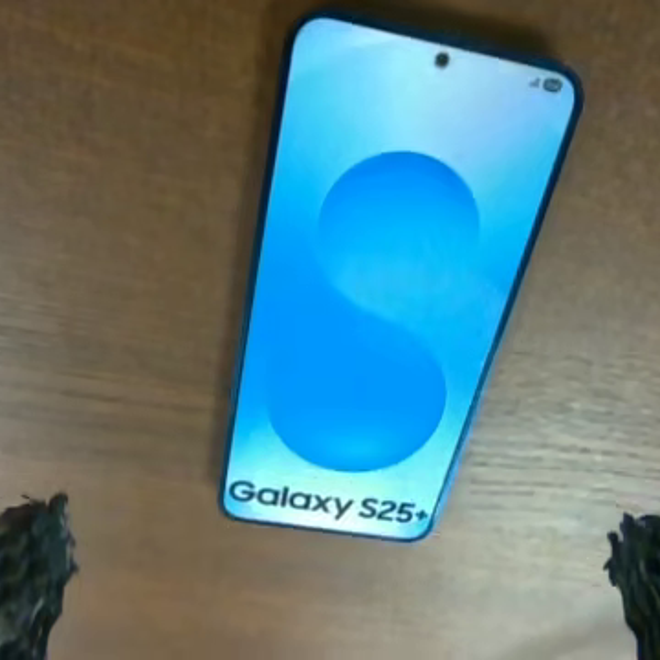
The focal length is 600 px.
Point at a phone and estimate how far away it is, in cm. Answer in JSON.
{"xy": [428, 121], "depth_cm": 14.9}
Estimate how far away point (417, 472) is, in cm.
19.6
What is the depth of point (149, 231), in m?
0.167
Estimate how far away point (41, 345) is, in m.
0.179
